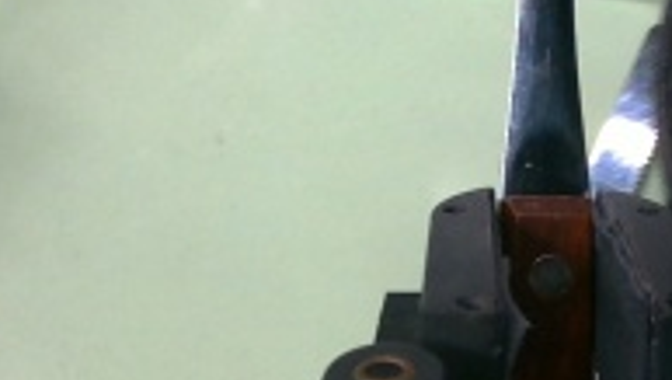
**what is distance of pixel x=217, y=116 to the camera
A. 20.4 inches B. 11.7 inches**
B

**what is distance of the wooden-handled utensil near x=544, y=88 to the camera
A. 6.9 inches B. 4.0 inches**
B

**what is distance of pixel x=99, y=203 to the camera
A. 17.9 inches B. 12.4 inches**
B

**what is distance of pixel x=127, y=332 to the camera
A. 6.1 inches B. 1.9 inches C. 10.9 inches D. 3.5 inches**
C

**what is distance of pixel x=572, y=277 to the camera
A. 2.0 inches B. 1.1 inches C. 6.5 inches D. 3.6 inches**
D

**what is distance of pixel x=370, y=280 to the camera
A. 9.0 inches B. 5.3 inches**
A

